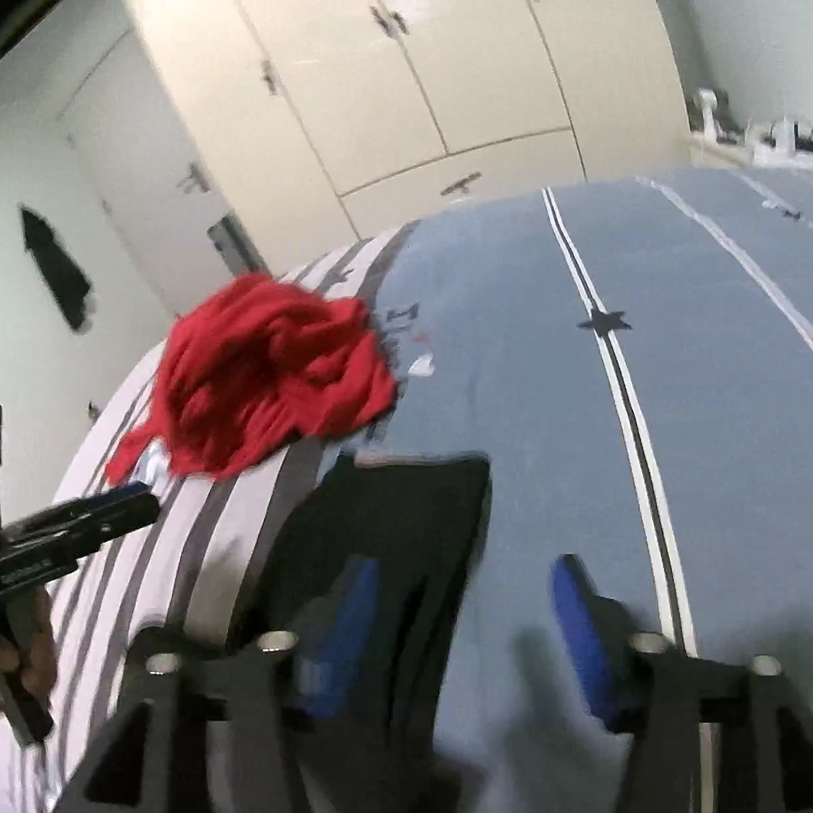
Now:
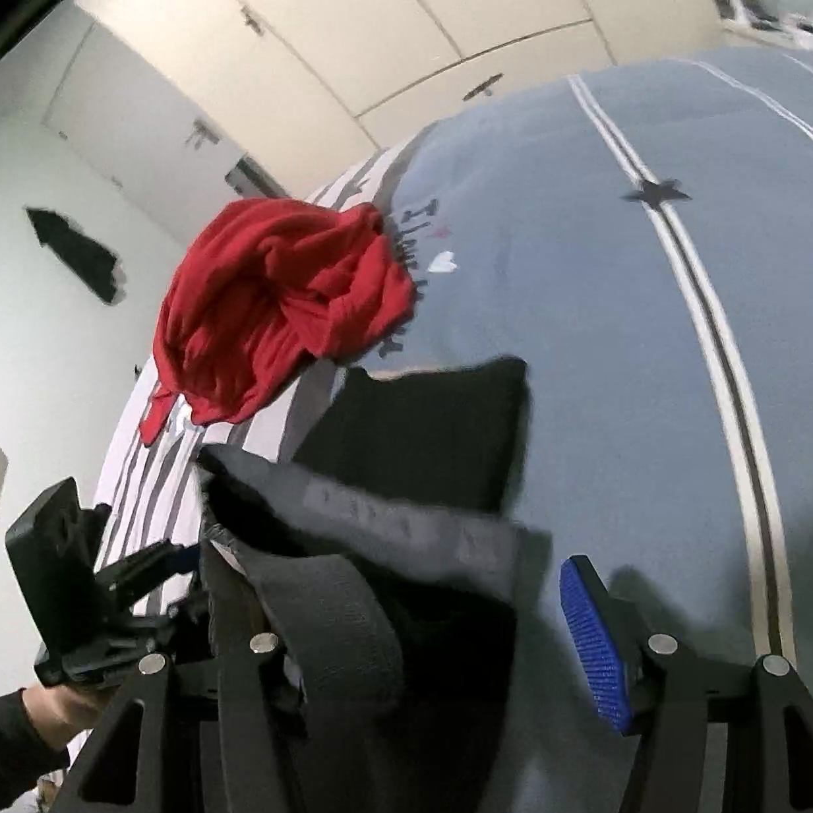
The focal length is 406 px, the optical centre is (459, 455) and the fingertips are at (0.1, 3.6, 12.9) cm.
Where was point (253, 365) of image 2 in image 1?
[245, 432]
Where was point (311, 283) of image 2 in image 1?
[308, 368]
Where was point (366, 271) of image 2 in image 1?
[357, 365]
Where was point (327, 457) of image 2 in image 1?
[312, 529]
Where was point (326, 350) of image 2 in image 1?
[316, 432]
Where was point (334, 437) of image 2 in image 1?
[319, 513]
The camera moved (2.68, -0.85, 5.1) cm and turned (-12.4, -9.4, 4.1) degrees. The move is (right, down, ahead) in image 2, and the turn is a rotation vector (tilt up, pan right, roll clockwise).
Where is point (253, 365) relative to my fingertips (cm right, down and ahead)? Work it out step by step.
Same point in image 1: (245, 432)
Lens distortion: noticeable, but triangulation still works here
Without the rotation = (245, 432) rotated by (12.4, 9.4, -4.1) degrees = (315, 359)
Disparity in x = 315 - 253 = 62 px
Pixels from centre = 315 - 459 = -144 px
Depth = (focal length · move right - pixels from centre · move ahead) / disparity = (406 · 2.68 - (-144) · 5.1) / 62 = (1088.08 - (-734.4)) / 62 = 1822.48 / 62 = 29.4 cm
Right of the camera ≈ -16.8 cm
Down from the camera ≈ -7.3 cm
From the fingertips = (right, down, depth) - fingertips = (-16.8, -7.3, 29.4) - (0.1, 3.6, 12.9) = (-16.9, -10.9, 16.5) cm
If I closed now, would that point be between the fingertips? no
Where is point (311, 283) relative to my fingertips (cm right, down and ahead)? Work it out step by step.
Same point in image 1: (308, 368)
Lens distortion: too large to triangulate
Depth ≈ 27.0 cm
Right of the camera ≈ -11.1 cm
Down from the camera ≈ -12.9 cm
From the fingertips = (right, down, depth) - fingertips = (-11.1, -12.9, 27.0) - (0.1, 3.6, 12.9) = (-11.2, -16.5, 14.1) cm
If I closed now, would that point be between the fingertips? no
